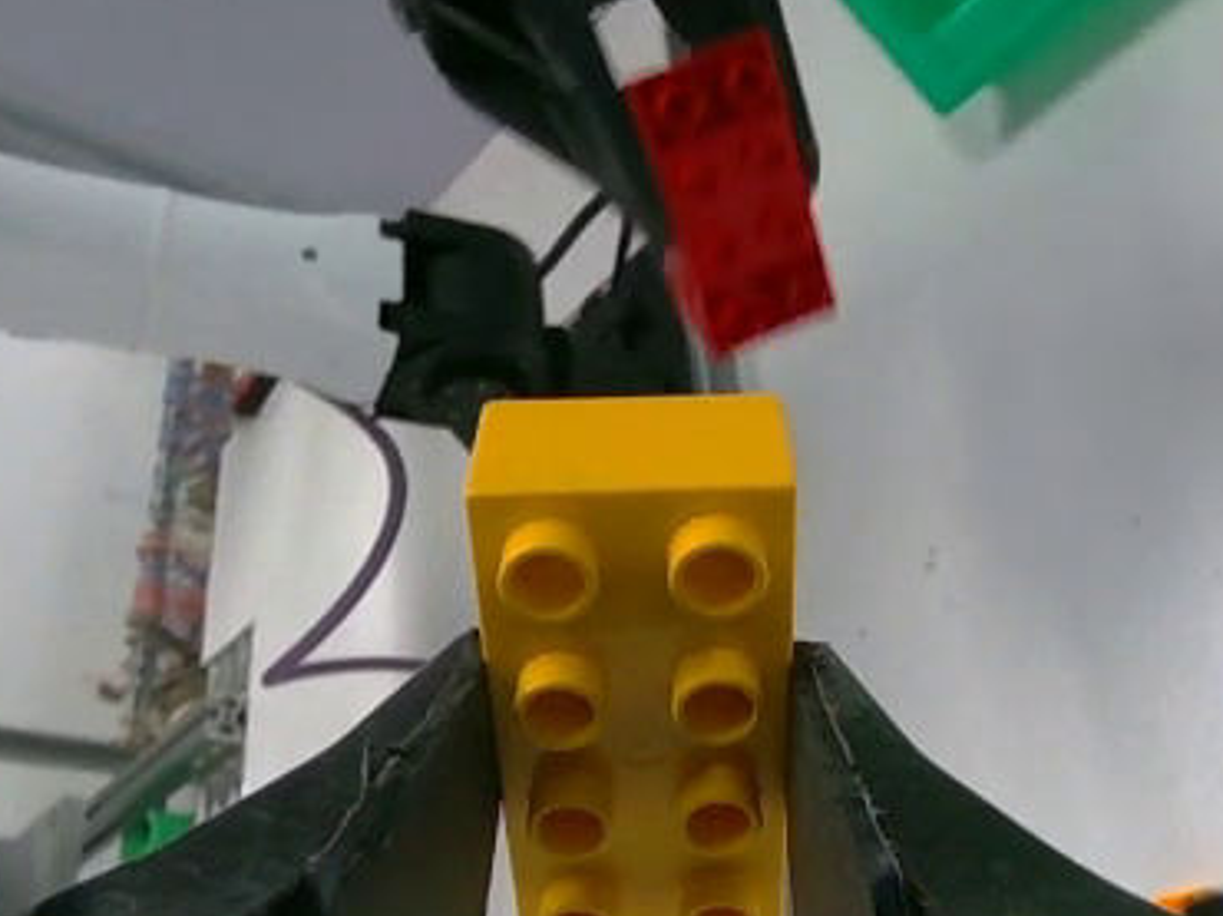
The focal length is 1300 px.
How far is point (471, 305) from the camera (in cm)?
52.7
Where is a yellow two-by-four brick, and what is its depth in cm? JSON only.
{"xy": [632, 524], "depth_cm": 12.1}
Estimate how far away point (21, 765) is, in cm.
204.8
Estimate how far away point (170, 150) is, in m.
0.823
